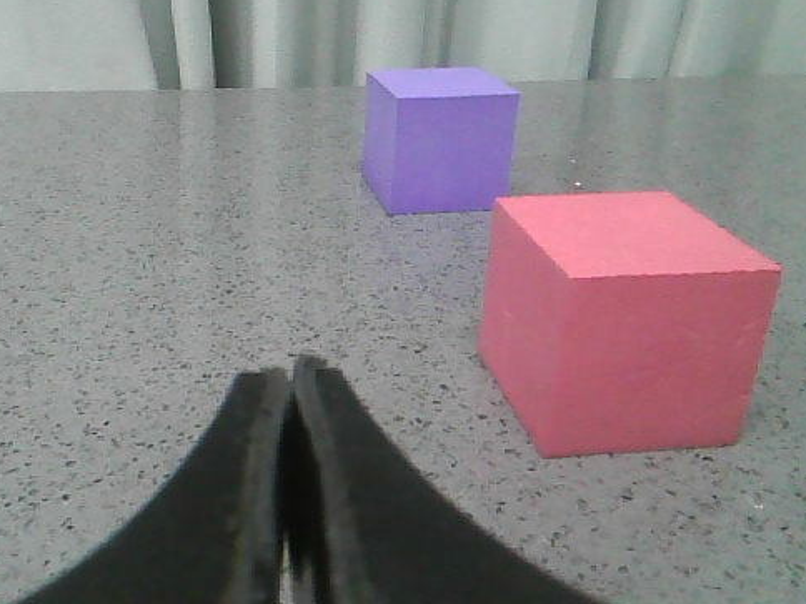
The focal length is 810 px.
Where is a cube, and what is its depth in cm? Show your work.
Position in the image: (626, 316)
Edge pixels: (481, 327), (767, 319)
Size in the image = sqrt((767 - 481)^2 + (327 - 319)^2) = 286 px
Actual size: about 8.5 cm
Depth = focal length * actual size / size in the image = 810 * 8.5 / 286 = 24.1 cm
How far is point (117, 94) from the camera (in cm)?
62.7
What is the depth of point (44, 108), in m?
0.58
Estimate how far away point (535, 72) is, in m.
0.68
